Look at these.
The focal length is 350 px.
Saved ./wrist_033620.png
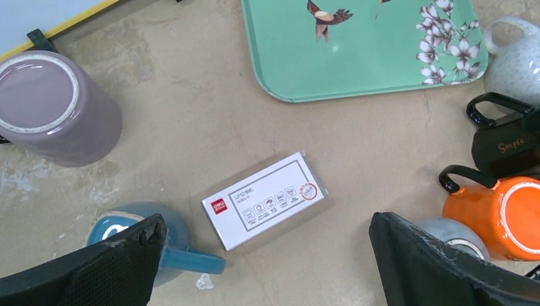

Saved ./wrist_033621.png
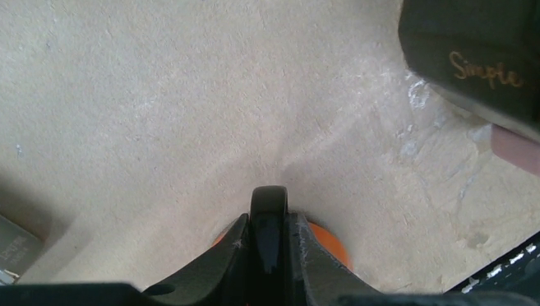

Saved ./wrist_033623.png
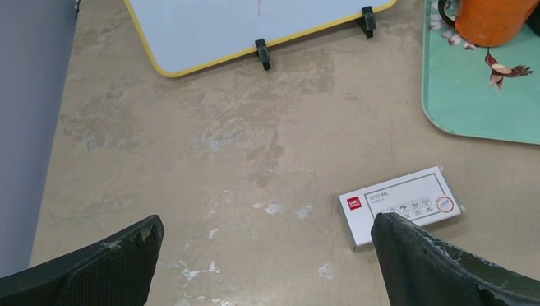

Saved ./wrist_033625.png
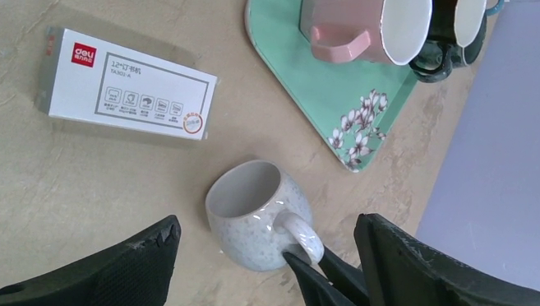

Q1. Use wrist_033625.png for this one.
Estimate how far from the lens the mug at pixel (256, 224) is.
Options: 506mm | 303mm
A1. 303mm

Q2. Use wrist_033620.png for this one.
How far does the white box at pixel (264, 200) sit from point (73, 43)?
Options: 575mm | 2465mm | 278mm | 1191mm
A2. 278mm

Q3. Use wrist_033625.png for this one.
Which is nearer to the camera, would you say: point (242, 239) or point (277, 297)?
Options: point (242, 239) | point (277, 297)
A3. point (242, 239)

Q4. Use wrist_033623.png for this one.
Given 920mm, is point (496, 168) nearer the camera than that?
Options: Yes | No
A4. Yes

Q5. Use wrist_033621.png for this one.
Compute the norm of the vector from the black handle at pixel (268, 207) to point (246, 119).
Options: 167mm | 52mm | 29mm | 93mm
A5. 52mm

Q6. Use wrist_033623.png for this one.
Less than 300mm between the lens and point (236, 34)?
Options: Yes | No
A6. No

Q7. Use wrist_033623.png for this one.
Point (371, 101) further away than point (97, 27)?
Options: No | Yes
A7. No

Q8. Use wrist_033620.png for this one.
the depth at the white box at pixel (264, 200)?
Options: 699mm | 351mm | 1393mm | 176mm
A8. 351mm

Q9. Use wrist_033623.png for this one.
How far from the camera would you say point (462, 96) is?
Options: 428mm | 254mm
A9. 428mm

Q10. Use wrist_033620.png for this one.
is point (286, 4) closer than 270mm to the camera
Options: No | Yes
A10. No

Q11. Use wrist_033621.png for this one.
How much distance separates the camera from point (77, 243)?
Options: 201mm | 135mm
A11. 201mm

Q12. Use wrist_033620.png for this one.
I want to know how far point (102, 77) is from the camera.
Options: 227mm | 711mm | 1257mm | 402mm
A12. 402mm

